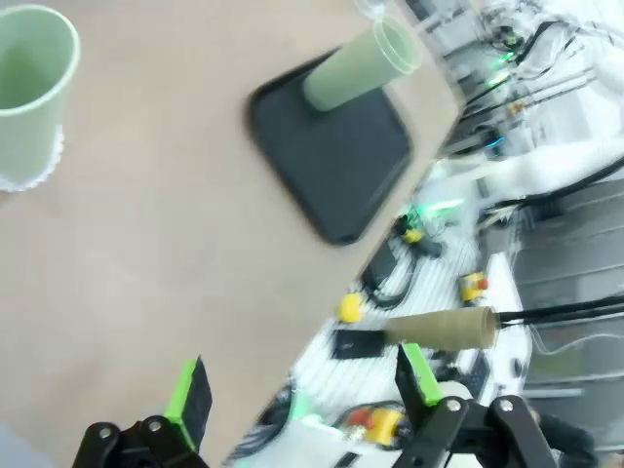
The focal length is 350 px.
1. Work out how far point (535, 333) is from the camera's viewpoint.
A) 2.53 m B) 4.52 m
A) 2.53 m
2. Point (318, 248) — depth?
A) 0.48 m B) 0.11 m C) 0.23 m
A) 0.48 m
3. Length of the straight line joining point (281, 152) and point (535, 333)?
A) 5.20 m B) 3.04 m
B) 3.04 m
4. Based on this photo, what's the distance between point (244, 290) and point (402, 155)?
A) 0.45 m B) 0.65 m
A) 0.45 m
